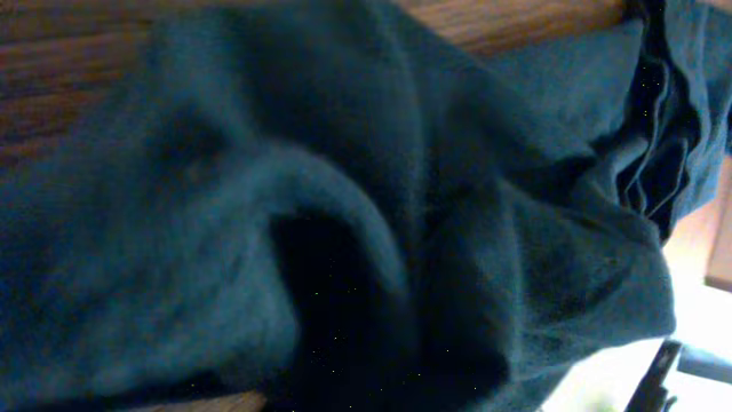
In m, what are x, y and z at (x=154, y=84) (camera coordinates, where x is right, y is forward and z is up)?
(-0.035, 0.061, 0.020)

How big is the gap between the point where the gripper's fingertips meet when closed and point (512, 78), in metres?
0.10

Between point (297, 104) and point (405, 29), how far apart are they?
0.04m

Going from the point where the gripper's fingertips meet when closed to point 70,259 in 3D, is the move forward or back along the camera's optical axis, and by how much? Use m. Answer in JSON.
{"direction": "back", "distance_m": 0.038}

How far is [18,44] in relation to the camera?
51mm

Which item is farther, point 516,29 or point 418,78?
point 516,29

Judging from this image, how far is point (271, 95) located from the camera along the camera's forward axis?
0.244ft

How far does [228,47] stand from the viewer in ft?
0.22

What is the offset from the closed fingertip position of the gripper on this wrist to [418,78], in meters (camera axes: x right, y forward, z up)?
(0.015, 0.004, 0.068)

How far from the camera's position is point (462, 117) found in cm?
11.1

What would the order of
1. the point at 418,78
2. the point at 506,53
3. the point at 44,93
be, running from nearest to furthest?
1. the point at 44,93
2. the point at 418,78
3. the point at 506,53

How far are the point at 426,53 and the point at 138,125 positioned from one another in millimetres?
72

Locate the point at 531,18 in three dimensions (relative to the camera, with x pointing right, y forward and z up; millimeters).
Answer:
(58, 130, 66)

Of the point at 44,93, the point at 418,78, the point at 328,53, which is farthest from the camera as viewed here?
the point at 418,78

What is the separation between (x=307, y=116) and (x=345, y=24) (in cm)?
2.2

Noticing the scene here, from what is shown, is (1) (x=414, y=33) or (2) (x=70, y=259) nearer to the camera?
(2) (x=70, y=259)

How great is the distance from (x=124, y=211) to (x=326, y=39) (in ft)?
0.17

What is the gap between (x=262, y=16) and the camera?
0.229 ft

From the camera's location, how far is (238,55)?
69mm

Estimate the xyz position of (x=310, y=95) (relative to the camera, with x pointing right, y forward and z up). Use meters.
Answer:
(-0.012, 0.078, 0.023)

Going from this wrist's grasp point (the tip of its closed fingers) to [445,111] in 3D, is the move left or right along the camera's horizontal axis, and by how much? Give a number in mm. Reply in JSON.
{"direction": "right", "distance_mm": 24}

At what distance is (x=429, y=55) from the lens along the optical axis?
100 mm

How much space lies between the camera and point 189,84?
63mm

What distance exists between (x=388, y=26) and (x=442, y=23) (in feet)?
0.08

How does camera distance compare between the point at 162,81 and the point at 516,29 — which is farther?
the point at 516,29

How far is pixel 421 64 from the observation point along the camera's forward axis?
99 mm
